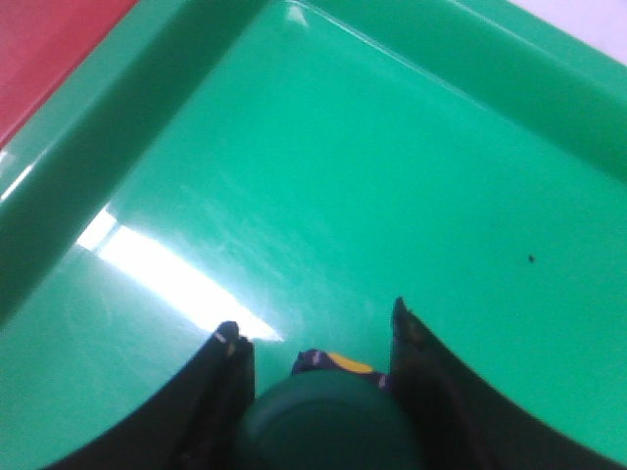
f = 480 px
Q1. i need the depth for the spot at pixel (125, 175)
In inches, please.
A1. 7.4 in

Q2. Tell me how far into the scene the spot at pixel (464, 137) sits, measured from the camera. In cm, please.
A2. 20.2 cm

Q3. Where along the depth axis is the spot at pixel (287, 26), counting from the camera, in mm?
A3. 210 mm

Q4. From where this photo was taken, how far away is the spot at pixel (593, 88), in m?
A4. 0.178 m

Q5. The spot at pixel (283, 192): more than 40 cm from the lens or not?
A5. Nope

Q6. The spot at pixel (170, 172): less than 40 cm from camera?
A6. Yep

